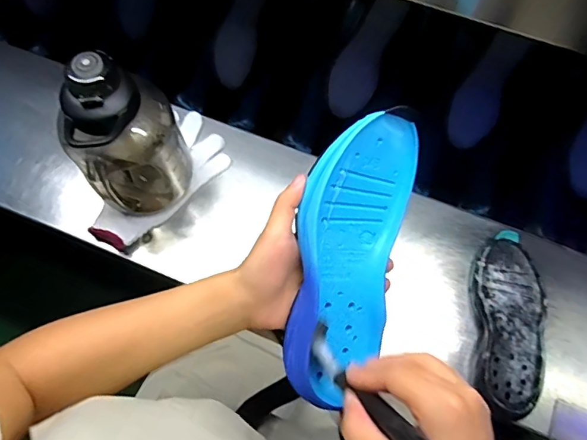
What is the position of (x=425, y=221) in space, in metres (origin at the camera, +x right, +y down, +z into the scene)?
(0.180, 0.002, 0.642)

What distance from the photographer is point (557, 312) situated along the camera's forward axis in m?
0.60

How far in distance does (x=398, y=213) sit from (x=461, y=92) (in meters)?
0.43

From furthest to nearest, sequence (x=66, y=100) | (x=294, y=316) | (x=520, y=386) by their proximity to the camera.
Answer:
(x=520, y=386), (x=66, y=100), (x=294, y=316)

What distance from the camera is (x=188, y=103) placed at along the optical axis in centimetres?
75.3

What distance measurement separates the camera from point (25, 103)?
2.403 feet

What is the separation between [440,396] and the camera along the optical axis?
262mm

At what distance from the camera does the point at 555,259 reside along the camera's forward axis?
24.59 inches

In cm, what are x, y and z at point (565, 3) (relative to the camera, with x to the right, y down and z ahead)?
(39.1, -31.0, 67.4)

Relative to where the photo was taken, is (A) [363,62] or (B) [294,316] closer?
(B) [294,316]

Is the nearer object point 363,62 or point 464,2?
point 464,2

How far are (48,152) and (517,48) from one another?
716 millimetres

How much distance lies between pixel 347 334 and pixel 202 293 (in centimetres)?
12.5

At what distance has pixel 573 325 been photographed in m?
0.60

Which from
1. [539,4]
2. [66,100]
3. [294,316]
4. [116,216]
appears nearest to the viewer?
[294,316]

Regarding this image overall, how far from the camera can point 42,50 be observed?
80.9cm

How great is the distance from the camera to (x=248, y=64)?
766 millimetres

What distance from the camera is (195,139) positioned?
682mm

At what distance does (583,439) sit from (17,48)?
3.276 feet

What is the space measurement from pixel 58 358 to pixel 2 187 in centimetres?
41.6

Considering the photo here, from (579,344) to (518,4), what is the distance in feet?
1.64

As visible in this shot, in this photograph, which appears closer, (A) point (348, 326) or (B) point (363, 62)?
(A) point (348, 326)

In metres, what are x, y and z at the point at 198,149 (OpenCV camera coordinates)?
(-0.136, -0.101, 0.672)
